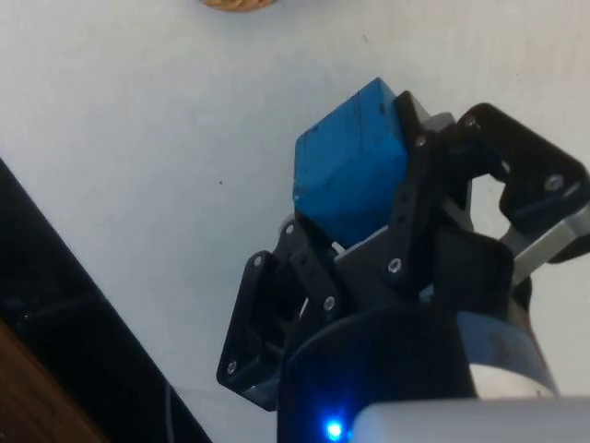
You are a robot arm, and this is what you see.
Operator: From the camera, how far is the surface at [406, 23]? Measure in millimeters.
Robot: The depth is 364 millimeters.
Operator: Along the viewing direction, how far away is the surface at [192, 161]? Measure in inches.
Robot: Roughly 18.0 inches from the viewpoint.
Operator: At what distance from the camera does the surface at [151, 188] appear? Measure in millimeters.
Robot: Roughly 480 millimeters from the viewpoint.
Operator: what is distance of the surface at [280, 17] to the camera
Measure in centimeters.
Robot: Somewhere near 37.3 centimeters.
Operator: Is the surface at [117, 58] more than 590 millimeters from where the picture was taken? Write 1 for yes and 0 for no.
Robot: 0
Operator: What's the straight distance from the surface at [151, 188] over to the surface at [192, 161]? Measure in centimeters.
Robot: That's roughly 5.0 centimeters.
